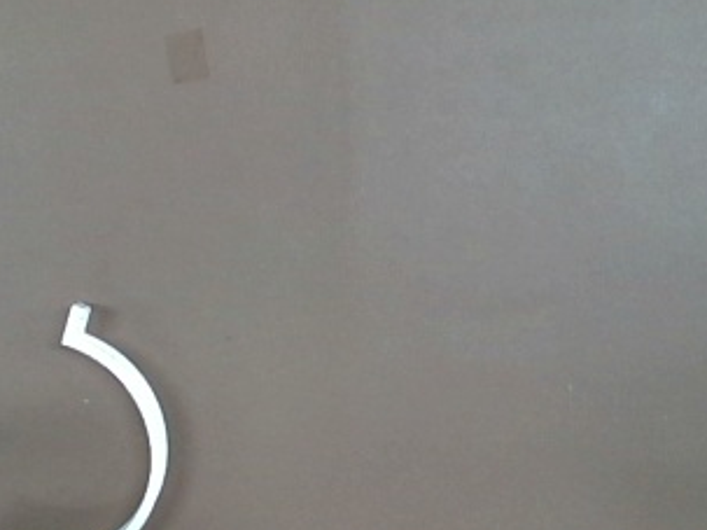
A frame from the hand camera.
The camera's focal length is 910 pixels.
(1) Checking: how far is the surface at [603, 213] from my camera right now? Report lengths in inches.
Solution: Around 23.1 in
(2) What is the depth value of the surface at [89, 388]? Report lengths in inches.
Solution: Around 22.2 in
(3) Camera distance of the surface at [507, 164]? Report lengths in inches.
Solution: Around 22.8 in
